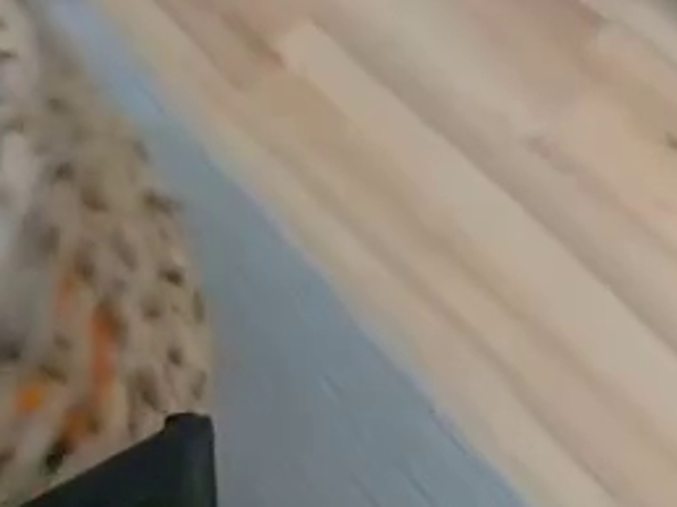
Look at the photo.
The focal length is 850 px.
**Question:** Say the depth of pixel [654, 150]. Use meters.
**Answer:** 0.343 m

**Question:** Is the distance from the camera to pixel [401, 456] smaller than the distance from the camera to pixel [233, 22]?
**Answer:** yep

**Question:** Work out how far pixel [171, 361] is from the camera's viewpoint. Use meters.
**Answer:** 0.227 m

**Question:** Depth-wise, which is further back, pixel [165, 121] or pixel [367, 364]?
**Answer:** pixel [165, 121]

